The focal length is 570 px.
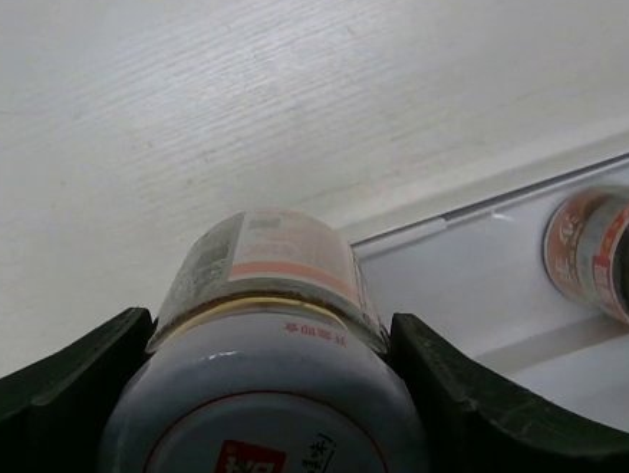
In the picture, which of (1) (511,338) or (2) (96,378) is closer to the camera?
(2) (96,378)

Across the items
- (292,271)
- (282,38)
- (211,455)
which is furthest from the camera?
(282,38)

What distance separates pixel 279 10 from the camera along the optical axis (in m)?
0.28

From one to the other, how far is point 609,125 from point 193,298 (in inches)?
10.28

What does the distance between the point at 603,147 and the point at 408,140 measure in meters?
0.10

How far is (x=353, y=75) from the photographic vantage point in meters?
0.29

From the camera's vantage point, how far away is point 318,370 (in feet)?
0.28

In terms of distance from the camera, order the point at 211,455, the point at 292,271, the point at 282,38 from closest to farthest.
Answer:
1. the point at 211,455
2. the point at 292,271
3. the point at 282,38

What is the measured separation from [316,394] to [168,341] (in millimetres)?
28

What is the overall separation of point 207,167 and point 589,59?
0.654 ft

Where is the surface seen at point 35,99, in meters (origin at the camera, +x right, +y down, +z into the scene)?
(-0.143, -0.070, 0.284)

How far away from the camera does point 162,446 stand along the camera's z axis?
87 millimetres

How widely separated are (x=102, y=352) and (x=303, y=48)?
21.5cm

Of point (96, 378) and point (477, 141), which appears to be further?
point (477, 141)

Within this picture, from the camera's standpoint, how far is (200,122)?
28.8cm

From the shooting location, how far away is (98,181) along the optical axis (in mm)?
290

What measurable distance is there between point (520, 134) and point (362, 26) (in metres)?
0.10

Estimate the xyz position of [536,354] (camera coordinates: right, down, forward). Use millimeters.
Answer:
(117, 62, 299)

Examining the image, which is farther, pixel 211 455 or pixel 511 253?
pixel 511 253

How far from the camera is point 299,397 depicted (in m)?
0.09

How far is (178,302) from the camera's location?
113 millimetres

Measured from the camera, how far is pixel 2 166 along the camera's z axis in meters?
0.29

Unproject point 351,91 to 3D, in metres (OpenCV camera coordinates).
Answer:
(0.018, -0.073, 0.288)
